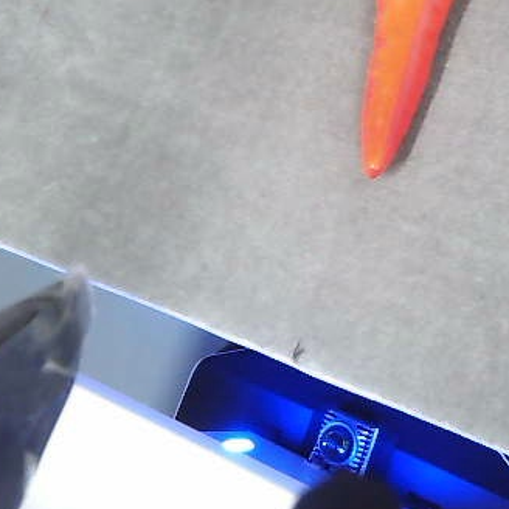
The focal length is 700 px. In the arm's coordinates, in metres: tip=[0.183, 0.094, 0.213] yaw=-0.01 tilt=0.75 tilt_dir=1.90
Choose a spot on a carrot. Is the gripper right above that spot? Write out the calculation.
Carrot: pixel (415, 20)
Where the gripper would land: (466, 355)
Offset right in the picture ~ -0.012 m
Offset up in the picture ~ 0.154 m
Picture right, in the arm's axes = (cos(yaw), sin(yaw)) = (cos(-0.01), sin(-0.01)) = (1.000, -0.010)
Picture up, in the arm's axes = (-sin(yaw), cos(yaw)) = (0.010, 1.000)
Move = offset right * picture right + offset up * picture up = -0.012 * (1.000, -0.010) + 0.154 * (0.010, 1.000) = (-0.010, 0.154) m
New position = tip + move = (0.183, 0.094) + (-0.010, 0.154) = (0.173, 0.248) m
Distance to move = sqrt((-0.010)**2 + 0.154**2) = 0.154 m
Lined up (within 0.02 m)? 0.154 >= 0.02, so no
